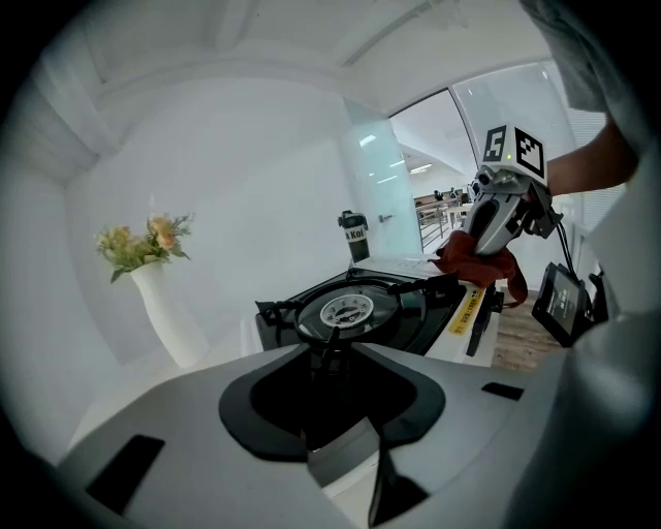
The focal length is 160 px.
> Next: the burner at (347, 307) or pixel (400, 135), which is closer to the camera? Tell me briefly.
The burner at (347, 307) is closer to the camera.
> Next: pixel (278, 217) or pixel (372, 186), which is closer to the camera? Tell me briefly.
Pixel (278, 217) is closer to the camera.
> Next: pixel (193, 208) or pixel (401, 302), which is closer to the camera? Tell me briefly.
Pixel (401, 302) is closer to the camera.
